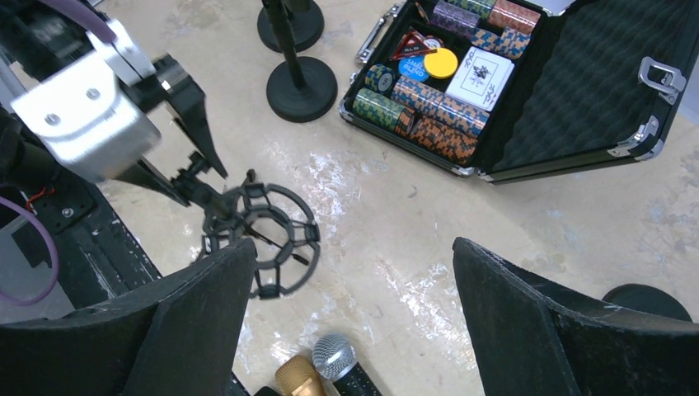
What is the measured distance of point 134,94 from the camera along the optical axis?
176mm

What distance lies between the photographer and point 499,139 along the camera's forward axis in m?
0.473

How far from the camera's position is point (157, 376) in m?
0.079

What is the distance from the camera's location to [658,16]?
0.351 metres

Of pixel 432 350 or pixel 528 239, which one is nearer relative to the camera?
pixel 432 350

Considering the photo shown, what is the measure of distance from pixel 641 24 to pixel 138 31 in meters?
0.718

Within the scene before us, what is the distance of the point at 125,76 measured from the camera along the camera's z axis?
0.563ft

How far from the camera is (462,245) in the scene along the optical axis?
5.47 inches

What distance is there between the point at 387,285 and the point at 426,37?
14.91 inches

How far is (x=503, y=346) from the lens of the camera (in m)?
0.104

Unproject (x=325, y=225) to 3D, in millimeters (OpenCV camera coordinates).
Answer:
(-43, 32, 499)

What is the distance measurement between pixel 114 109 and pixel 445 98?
413mm

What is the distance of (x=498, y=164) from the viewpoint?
45.8cm

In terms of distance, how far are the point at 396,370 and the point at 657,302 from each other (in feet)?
1.091

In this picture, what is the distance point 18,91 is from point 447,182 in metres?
0.702

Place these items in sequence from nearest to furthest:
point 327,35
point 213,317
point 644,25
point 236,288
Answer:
point 213,317 → point 236,288 → point 644,25 → point 327,35

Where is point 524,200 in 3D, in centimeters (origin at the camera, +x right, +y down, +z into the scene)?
(23.3, -0.4, 49.4)

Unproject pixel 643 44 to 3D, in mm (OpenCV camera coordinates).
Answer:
(281, -155, 347)

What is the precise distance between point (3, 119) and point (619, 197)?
79.9cm

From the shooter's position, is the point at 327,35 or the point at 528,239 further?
the point at 327,35

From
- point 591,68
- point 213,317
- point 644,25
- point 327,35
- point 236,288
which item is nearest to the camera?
point 213,317

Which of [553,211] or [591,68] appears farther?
[553,211]

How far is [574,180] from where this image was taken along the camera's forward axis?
0.497 metres
